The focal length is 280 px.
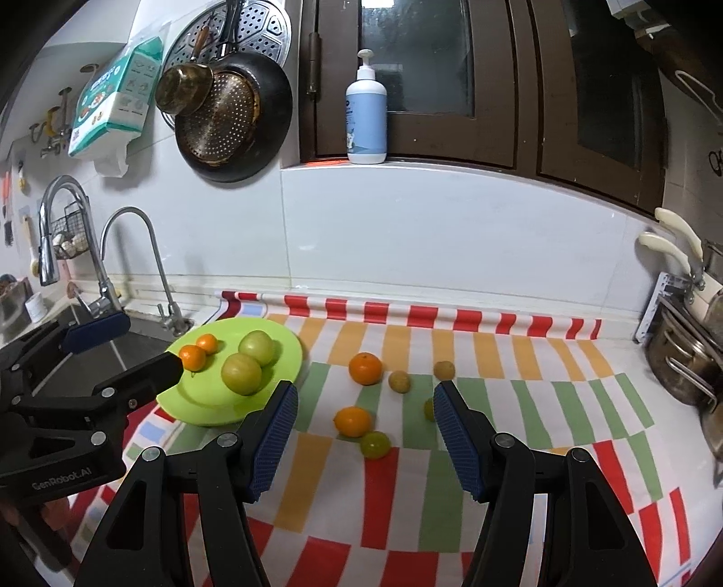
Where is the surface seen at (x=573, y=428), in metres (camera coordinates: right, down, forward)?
(0.257, 0.146, 0.250)

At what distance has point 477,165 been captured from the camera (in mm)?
383

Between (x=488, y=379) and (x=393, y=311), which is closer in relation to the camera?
(x=488, y=379)

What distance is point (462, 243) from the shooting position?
0.390m

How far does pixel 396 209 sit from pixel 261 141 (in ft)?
0.732

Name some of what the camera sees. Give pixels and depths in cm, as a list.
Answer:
- lime-green plate (199, 398): 29.4 cm

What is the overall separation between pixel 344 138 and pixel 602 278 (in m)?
0.512

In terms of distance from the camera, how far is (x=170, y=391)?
284 millimetres

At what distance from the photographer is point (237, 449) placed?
7.0 centimetres

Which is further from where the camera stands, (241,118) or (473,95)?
(473,95)

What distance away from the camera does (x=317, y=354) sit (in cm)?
38.8

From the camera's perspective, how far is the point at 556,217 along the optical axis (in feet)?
1.105

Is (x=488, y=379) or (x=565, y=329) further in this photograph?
(x=565, y=329)

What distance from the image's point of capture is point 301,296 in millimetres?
454

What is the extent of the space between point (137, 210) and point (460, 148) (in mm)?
525

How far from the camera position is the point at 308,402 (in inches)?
12.24

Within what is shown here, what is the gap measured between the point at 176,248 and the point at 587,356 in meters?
0.804

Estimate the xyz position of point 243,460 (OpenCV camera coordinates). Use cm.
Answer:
(-3.6, 4.4, 6.8)
